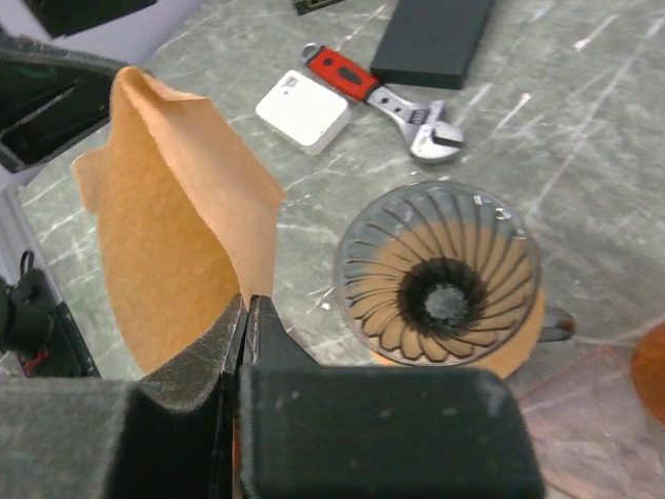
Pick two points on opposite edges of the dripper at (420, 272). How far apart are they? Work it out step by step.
Actual size ≈ 11.1 cm
Opposite edges: (335, 263), (541, 286)
Size in the image = √((541 - 335)² + (286 - 263)²) = 207 px
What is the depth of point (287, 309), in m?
0.47
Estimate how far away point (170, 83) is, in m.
0.68
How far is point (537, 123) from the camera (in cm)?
42.8
